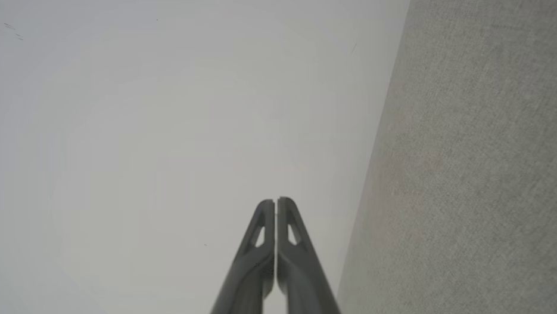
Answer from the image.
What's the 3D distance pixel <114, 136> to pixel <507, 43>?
23.7 inches
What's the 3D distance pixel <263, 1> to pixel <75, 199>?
21.9 inches
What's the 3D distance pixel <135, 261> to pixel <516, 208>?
29.0 inches
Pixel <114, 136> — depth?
About 22.3 inches.
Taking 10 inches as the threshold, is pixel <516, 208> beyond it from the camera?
Nope
